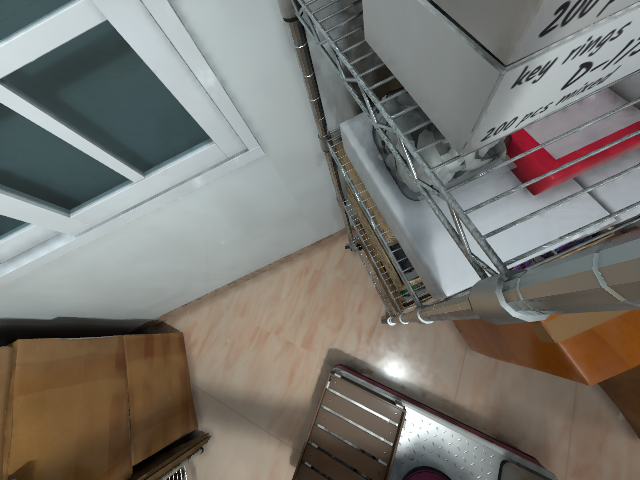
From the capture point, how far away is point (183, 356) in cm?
147.9

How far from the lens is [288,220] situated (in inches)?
45.09

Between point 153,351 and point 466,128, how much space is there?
166.0 centimetres

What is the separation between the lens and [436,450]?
925 millimetres

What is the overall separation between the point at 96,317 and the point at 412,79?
66.35 inches

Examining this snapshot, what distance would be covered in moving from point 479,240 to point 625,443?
165.9 centimetres

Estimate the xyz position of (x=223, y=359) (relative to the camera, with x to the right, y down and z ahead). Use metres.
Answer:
(-0.582, 0.720, 1.455)

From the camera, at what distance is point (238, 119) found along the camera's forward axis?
601 mm

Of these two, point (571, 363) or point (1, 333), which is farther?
point (1, 333)

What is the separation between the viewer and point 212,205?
851 millimetres

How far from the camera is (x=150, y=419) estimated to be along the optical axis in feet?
3.711

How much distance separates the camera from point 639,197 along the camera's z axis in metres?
0.336

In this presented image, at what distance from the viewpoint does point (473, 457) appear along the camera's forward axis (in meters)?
0.897

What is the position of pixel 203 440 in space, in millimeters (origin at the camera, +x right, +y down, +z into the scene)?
(-615, 1058, 1274)

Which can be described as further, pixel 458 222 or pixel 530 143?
pixel 530 143

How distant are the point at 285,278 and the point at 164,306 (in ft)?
2.415

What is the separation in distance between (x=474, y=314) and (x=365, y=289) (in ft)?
4.080

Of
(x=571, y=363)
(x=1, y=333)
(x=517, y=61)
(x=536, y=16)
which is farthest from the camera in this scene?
(x=1, y=333)

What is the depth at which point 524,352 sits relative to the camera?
0.742m

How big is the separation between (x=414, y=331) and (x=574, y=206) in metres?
1.096

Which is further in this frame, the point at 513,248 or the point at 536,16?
the point at 513,248

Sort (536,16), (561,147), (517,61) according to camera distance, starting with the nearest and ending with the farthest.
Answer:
(536,16) → (517,61) → (561,147)

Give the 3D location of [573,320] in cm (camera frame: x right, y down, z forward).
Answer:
(62.1, 19.7, 59.1)
